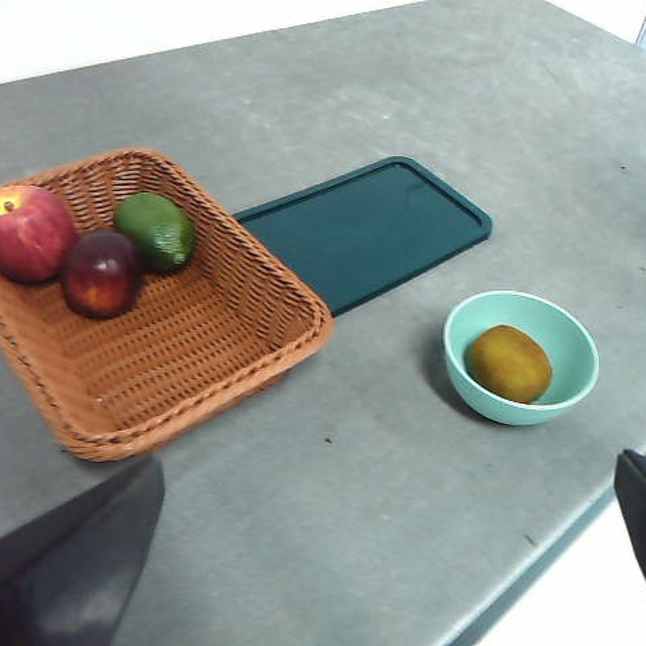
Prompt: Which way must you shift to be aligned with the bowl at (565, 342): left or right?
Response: My answer: right.

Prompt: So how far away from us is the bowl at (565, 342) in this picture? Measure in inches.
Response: About 20.2 inches.

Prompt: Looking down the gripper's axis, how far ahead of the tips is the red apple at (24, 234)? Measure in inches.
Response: It's 13.8 inches.

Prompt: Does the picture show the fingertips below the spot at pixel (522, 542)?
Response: No.

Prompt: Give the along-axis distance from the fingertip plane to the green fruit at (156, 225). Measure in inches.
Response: Roughly 15.4 inches.

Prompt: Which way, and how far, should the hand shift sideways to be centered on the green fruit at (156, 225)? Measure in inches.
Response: It's 7.6 inches to the left.

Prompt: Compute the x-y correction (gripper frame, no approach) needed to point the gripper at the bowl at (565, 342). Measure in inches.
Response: Shift 5.7 inches to the right and 4.8 inches down.

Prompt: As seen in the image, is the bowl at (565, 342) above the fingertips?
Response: Yes.

